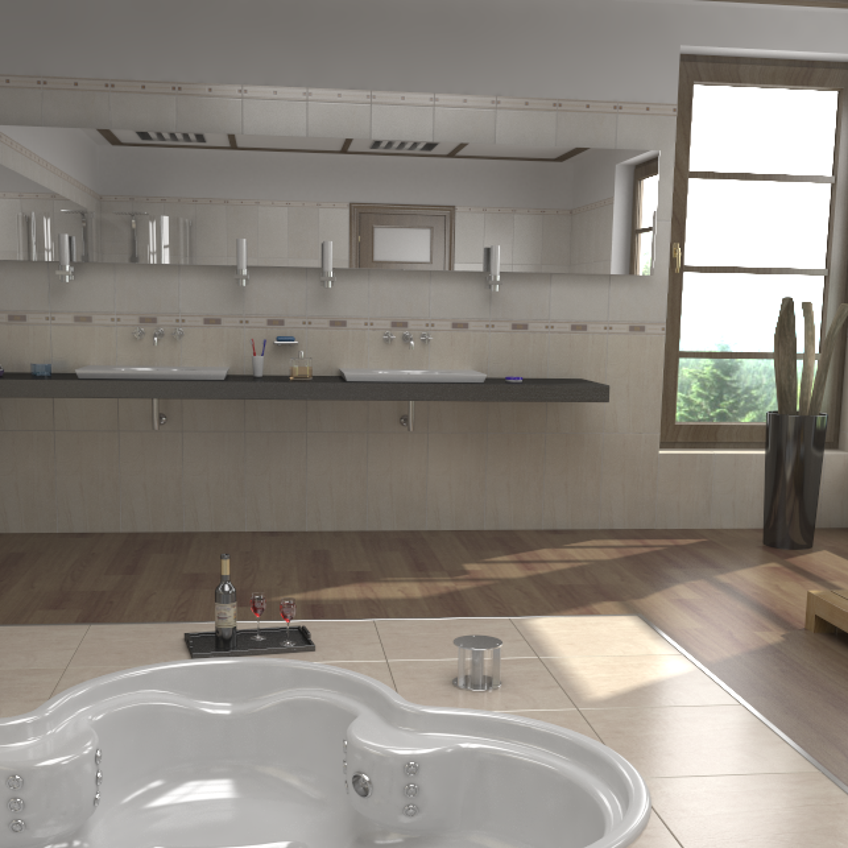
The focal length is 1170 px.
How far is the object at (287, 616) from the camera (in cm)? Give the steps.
Edges: (287, 597), (287, 644)
Actual size ≈ 15.5 cm
Size in the image = 644 - 597 = 47 px
Distance from the camera = focal length * actual size / size in the image = 1170 * 15.5 / 47 = 385.9 cm
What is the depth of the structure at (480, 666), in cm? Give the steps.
Edges: (477, 634), (477, 690)
Actual size ≈ 17.0 cm
Size in the image = 690 - 634 = 56 px
Distance from the camera = focal length * actual size / size in the image = 1170 * 17.0 / 56 = 355.2 cm
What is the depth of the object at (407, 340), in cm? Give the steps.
Edges: (382, 338), (432, 339)
Actual size ≈ 24.4 cm
Size in the image = sqrt((432 - 382)^2 + (339 - 338)^2) = 50 px
Distance from the camera = focal length * actual size / size in the image = 1170 * 24.4 / 50 = 571.0 cm
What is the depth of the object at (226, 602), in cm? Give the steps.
Edges: (225, 553), (225, 650)
Actual size ≈ 31.8 cm
Size in the image = 650 - 553 = 97 px
Distance from the camera = focal length * actual size / size in the image = 1170 * 31.8 / 97 = 383.6 cm
